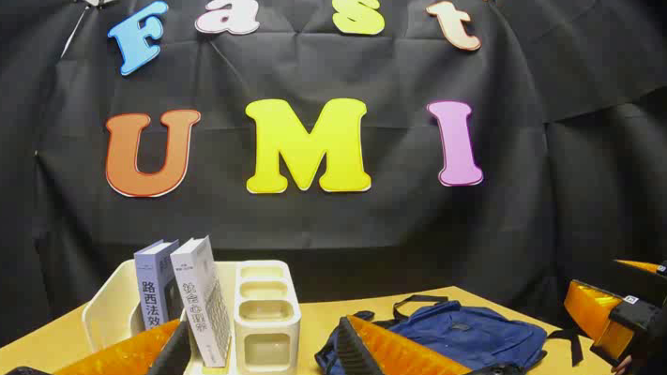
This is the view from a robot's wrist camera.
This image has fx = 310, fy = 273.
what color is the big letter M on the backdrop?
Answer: Bright yellow
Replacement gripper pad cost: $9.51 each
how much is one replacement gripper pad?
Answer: $9.51
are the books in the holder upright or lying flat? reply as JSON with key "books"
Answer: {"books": "upright"}
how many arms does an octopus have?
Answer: An octopus has eight arms.
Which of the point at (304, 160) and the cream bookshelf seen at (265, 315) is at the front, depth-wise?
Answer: the cream bookshelf seen at (265, 315)
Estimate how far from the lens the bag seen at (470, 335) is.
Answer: 41.2 centimeters
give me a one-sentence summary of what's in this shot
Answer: A table with a cream organizer holding two books next to a blue bag, in front of a black cloth with colorful letters spelling Fast UMI.
